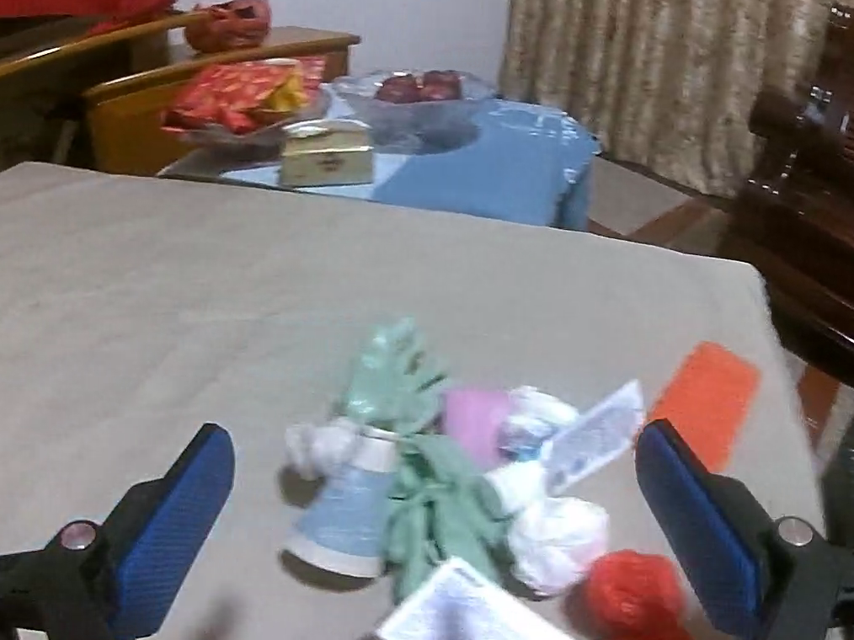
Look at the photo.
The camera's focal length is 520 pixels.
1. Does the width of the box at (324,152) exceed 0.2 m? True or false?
False.
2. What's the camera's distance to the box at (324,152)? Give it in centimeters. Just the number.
63
